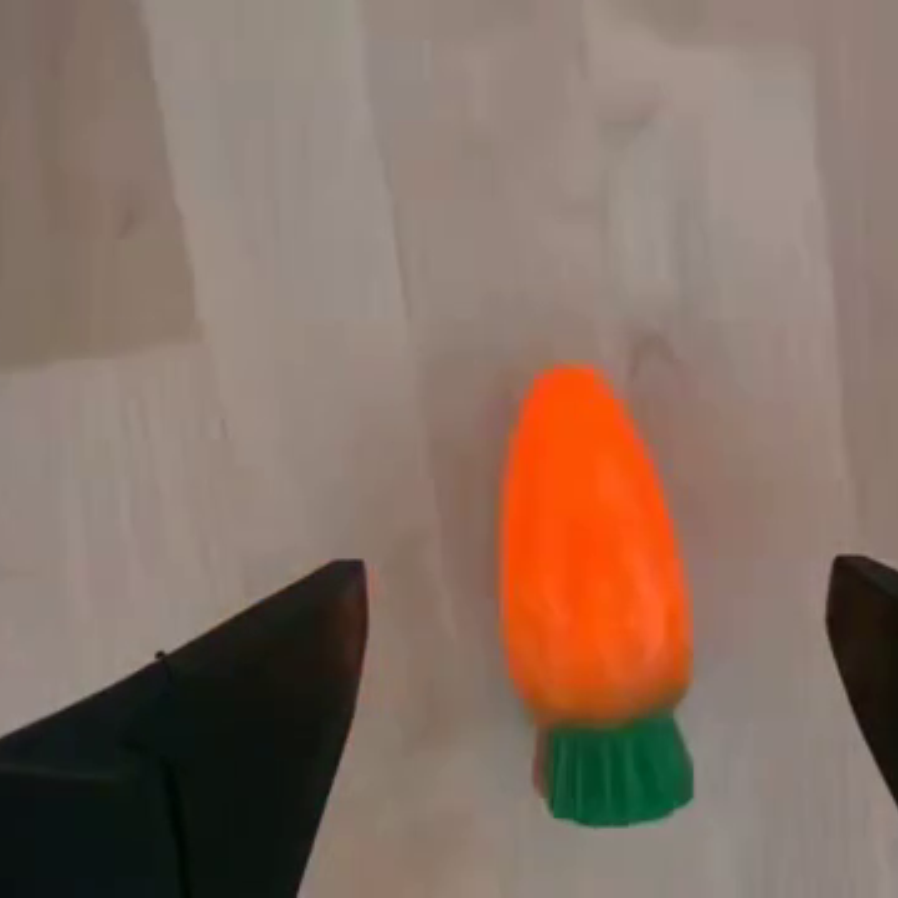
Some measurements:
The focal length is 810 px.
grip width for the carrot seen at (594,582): 0.037 m
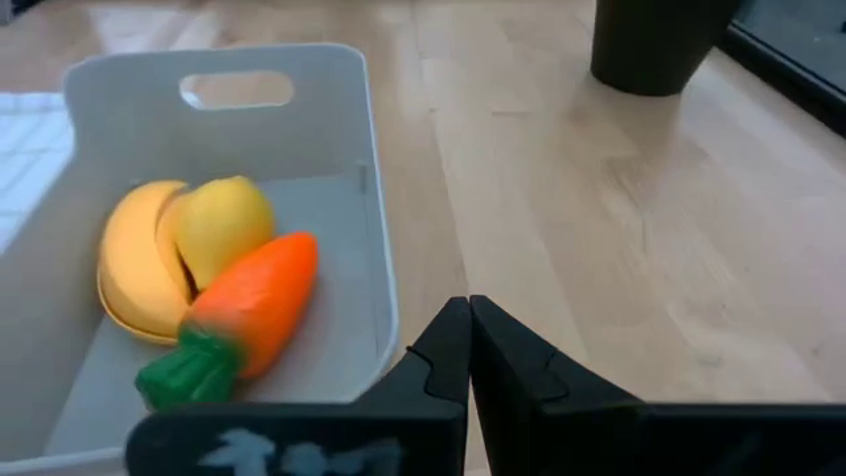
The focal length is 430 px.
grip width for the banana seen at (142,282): 0.035 m
